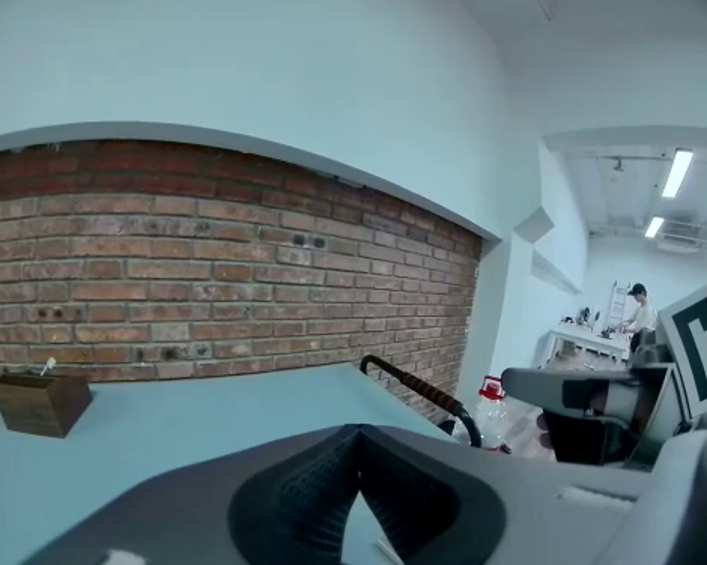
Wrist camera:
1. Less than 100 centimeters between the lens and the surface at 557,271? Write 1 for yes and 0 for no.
0
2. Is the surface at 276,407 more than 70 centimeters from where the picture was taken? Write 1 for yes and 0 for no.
0
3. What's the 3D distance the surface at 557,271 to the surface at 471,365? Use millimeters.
about 1943 millimeters
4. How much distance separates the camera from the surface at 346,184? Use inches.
about 31.0 inches
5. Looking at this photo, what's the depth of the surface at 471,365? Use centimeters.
about 127.0 centimeters
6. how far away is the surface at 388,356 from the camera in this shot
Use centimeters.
about 97.2 centimeters
